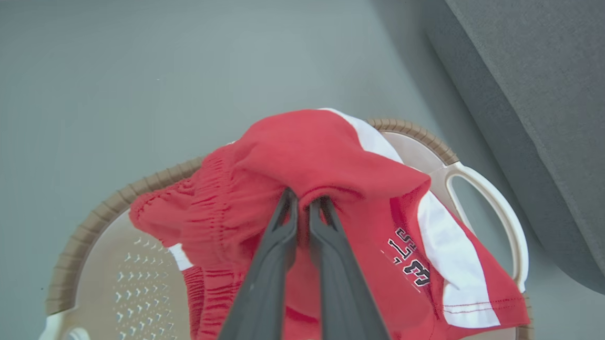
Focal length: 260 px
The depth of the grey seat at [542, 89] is 12.0 inches.
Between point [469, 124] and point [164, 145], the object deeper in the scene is point [469, 124].
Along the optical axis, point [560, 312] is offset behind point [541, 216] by 2.1 inches.
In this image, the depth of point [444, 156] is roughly 9.8 inches.
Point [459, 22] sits 15.2 inches from the camera.
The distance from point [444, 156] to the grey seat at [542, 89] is 7.4 inches.
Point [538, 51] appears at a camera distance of 11.9 inches.
